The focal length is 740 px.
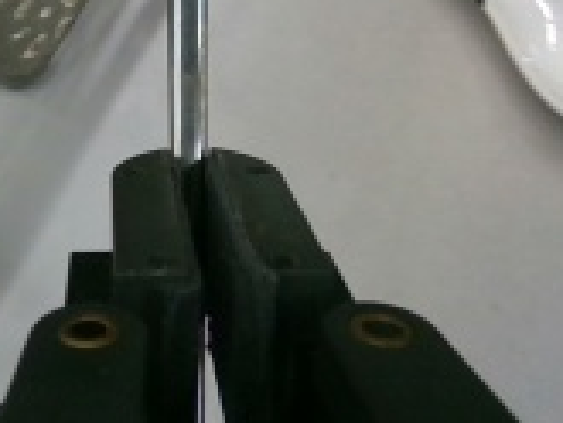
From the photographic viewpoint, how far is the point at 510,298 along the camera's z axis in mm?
224

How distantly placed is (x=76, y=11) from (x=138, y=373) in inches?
7.01

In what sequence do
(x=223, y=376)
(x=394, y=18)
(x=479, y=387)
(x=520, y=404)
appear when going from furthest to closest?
(x=394, y=18) > (x=520, y=404) > (x=223, y=376) > (x=479, y=387)

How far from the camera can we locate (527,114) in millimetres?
238

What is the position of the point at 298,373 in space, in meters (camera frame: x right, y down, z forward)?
(0.001, 0.017, 0.081)

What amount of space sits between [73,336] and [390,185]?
0.166 meters

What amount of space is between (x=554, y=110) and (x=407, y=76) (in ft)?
0.142

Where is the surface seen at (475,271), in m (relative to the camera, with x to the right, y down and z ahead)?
(0.053, 0.016, 0.225)

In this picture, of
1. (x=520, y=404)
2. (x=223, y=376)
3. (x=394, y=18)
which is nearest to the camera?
(x=223, y=376)

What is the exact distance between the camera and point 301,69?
233 mm

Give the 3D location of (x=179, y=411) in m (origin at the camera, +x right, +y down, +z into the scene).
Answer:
(-0.011, 0.022, 0.082)

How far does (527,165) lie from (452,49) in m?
0.041

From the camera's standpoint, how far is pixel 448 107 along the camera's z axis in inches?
9.26

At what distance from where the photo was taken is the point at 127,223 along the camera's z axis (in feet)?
0.288

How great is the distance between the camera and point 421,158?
0.231m

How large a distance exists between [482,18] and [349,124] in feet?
0.181

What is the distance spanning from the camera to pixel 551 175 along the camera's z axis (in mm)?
234

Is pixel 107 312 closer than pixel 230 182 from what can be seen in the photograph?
Yes

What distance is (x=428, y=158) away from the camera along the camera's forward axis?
0.231 metres

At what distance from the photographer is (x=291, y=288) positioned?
78 mm

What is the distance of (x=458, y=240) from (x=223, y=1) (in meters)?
0.101

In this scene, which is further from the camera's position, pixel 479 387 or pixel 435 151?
pixel 435 151

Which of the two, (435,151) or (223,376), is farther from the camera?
(435,151)
